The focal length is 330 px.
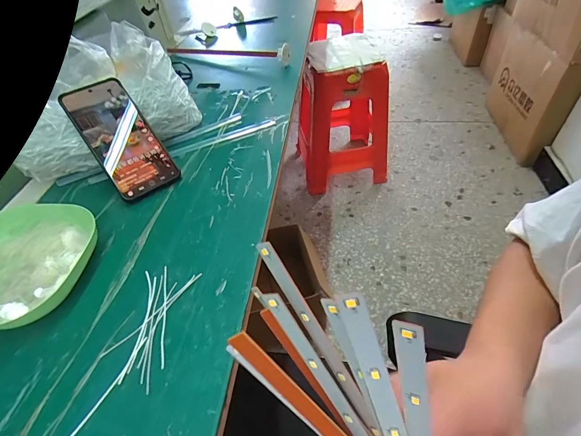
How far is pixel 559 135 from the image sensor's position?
129.9cm

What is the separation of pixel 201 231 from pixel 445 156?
4.974 feet

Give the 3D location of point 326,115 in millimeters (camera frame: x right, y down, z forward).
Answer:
(143, -403, 1297)

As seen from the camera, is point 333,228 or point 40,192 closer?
point 40,192

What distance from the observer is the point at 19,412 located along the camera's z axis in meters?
0.25

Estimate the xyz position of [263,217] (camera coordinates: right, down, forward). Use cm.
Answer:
(-3.1, -0.1, 37.7)

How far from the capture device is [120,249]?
1.169 ft

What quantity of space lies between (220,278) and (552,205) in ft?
1.02

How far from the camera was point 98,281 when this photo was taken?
33.0 cm

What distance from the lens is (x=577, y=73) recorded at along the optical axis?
3.656ft

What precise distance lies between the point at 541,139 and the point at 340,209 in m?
0.93

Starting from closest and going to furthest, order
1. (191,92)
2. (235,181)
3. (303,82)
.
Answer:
(235,181) < (191,92) < (303,82)

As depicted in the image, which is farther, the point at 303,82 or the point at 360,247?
the point at 303,82

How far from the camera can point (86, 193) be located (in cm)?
43.4

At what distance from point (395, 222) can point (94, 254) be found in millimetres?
1185

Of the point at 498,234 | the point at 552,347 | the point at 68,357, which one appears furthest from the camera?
the point at 498,234

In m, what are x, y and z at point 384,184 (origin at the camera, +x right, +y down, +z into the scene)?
(0.430, -0.154, 1.499)

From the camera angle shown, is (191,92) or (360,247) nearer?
(191,92)

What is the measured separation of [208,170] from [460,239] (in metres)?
1.13

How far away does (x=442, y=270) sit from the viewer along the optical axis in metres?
1.18

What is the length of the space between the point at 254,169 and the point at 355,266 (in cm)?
86.3

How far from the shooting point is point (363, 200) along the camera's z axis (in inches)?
56.91

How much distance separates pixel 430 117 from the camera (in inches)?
73.43
